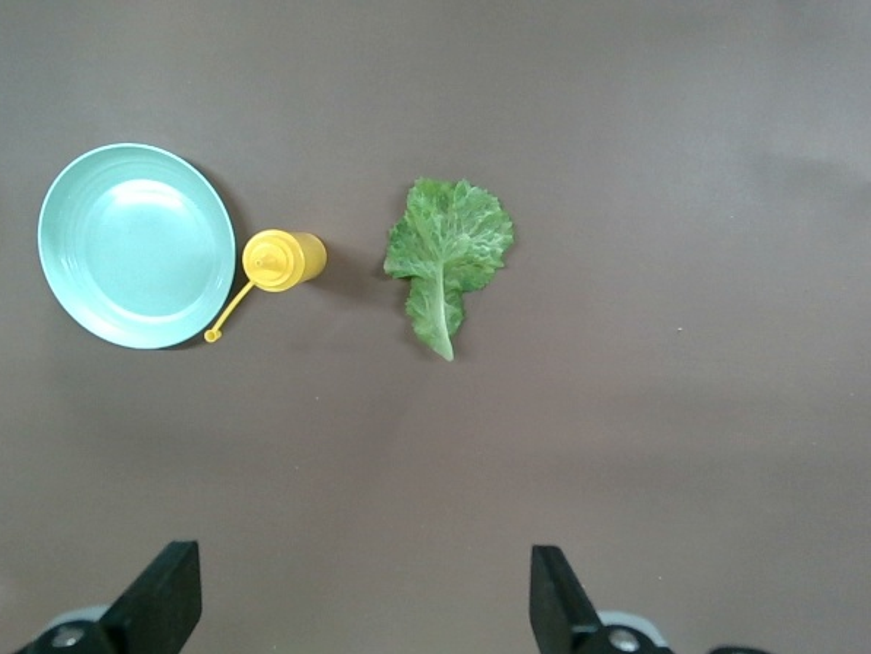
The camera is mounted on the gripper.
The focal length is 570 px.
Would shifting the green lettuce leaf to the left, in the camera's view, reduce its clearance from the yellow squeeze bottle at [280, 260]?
yes

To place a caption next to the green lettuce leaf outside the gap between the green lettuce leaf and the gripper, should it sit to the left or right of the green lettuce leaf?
right

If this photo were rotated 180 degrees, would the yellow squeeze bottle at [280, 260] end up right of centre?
yes

